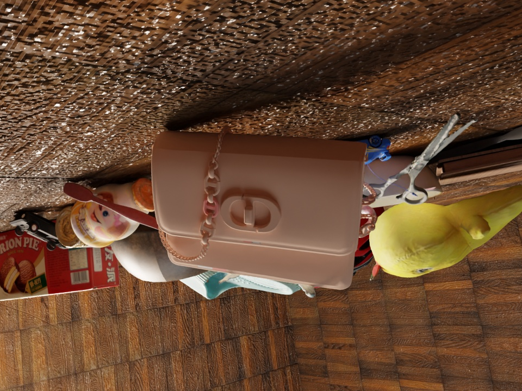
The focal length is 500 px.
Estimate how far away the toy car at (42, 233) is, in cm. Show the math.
Endpoints: (11, 221), (68, 248)
True size ~ 8.7 cm
Size in pixels = sqrt((68 - 11)**2 + (248 - 221)**2) = 63 px
Depth = focal length * true size / size in pixels = 500 * 8.7 / 63 = 69.0 cm
